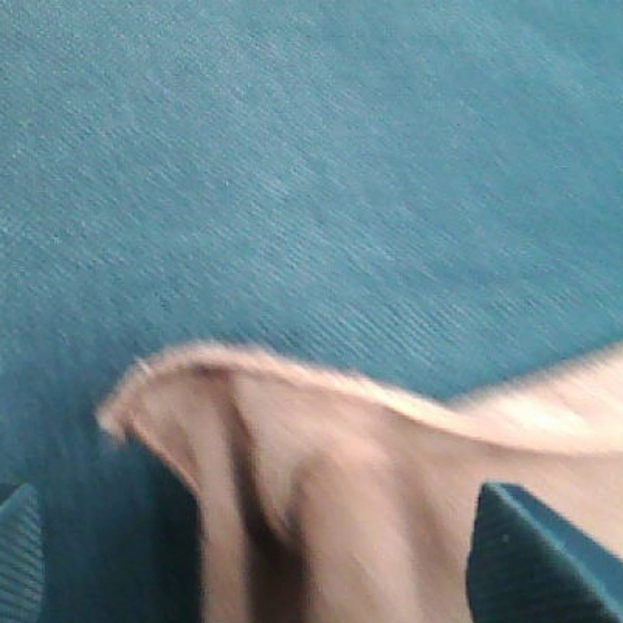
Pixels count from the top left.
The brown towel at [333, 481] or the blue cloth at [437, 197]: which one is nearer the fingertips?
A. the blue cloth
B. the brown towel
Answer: B
